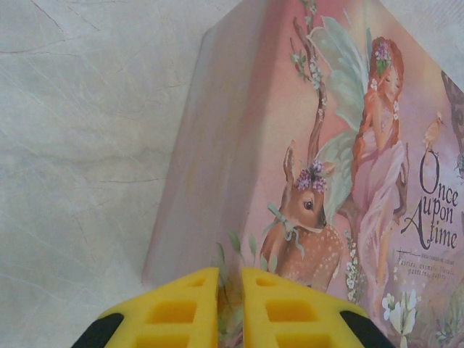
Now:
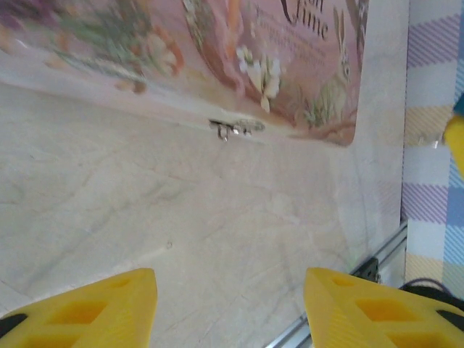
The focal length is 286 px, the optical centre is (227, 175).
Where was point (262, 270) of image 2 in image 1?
out of view
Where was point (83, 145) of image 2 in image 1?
out of view
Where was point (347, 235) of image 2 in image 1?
out of view
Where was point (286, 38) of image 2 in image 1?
[421, 265]
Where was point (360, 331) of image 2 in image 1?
on the gripper
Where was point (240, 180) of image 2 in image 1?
out of view
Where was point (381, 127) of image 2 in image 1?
out of view
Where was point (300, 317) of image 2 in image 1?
out of view
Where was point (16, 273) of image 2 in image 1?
out of view
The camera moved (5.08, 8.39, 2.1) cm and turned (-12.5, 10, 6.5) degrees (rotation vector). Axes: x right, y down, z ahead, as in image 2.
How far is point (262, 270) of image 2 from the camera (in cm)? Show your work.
Match in image 1: out of view, so can't triangulate
Estimated depth ≈ 30.8 cm
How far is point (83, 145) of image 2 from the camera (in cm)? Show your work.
Match in image 1: out of view, so can't triangulate
Estimated depth ≈ 17.4 cm
